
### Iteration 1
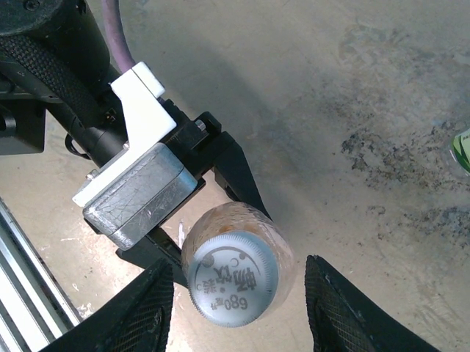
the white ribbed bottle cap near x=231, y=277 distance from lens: 10 cm
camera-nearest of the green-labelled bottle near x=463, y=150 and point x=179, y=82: the green-labelled bottle near x=463, y=150

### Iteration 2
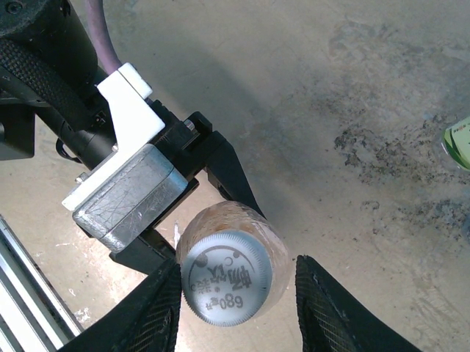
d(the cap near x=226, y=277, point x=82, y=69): 15 cm
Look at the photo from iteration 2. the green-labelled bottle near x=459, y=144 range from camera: 31 cm

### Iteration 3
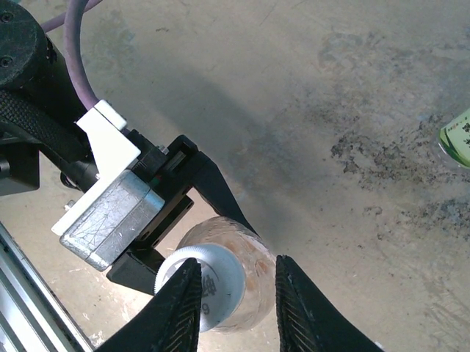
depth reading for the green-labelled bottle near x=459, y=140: 30 cm

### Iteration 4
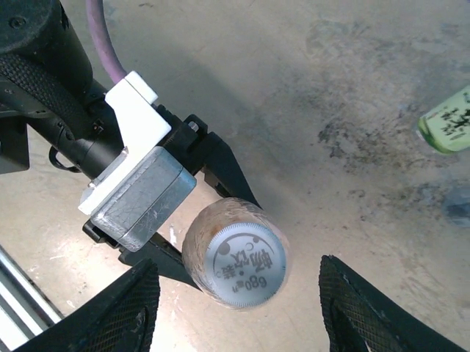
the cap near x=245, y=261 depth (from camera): 10 cm

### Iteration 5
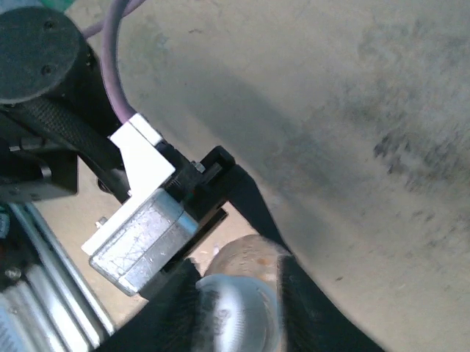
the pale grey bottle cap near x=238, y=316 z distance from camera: 8 cm
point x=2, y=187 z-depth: 20 cm
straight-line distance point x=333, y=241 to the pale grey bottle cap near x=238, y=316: 27 cm

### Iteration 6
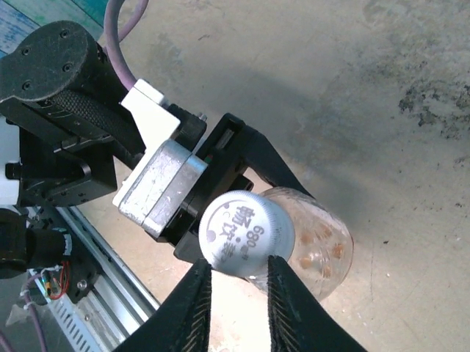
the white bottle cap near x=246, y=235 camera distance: 10 cm
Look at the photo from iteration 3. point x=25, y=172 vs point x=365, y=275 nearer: point x=25, y=172
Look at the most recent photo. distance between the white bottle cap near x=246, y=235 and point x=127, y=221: 40 cm
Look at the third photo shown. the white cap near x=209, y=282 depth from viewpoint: 10 cm
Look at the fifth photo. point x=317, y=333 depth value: 6 cm
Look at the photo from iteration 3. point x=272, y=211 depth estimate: 36 cm
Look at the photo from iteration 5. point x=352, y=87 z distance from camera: 37 cm
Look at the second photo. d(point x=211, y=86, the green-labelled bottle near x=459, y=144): 30 cm
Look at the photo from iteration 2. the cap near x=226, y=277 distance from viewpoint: 10 cm
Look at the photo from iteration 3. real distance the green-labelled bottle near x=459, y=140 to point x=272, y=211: 22 cm
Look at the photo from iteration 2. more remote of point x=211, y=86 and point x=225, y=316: point x=211, y=86
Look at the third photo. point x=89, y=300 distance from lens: 36 cm
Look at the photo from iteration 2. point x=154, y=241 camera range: 19 cm
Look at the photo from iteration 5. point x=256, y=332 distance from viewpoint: 8 cm
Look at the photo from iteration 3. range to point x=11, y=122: 15 cm
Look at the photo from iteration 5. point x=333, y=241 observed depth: 33 cm
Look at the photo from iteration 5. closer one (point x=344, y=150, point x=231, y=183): point x=231, y=183
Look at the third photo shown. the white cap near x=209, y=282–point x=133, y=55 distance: 44 cm
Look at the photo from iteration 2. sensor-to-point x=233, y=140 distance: 38 cm
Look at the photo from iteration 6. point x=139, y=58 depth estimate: 54 cm
